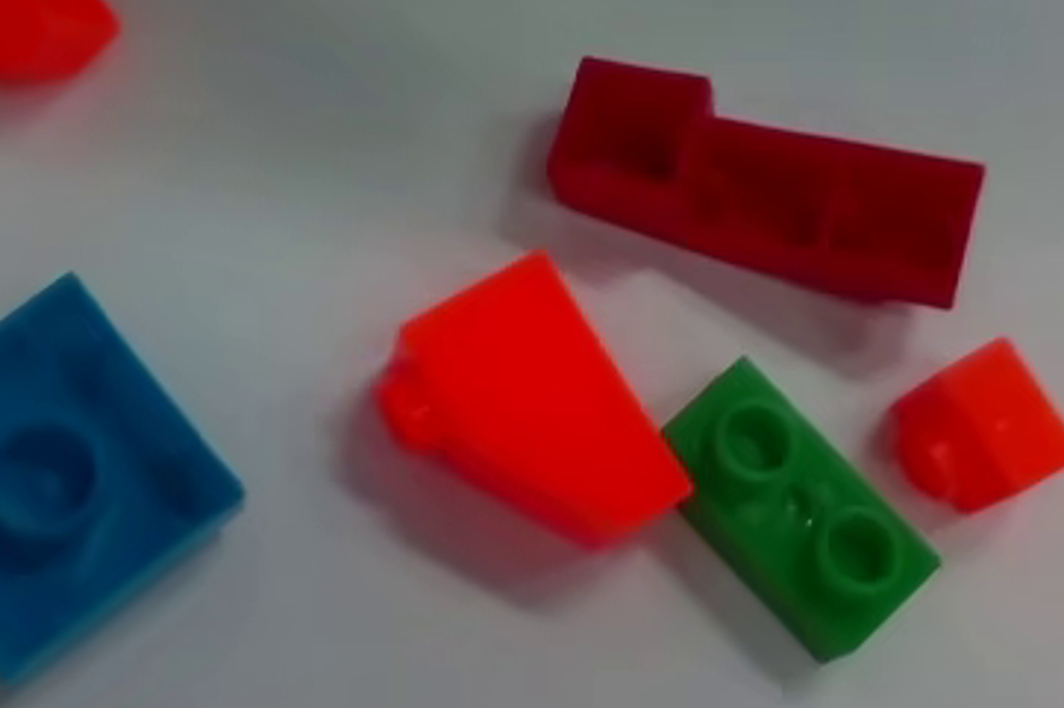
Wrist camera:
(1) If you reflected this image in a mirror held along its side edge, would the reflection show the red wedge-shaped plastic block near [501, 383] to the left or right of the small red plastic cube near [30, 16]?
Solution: left
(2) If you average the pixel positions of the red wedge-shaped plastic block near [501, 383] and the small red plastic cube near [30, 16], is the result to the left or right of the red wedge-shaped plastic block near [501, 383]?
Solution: left
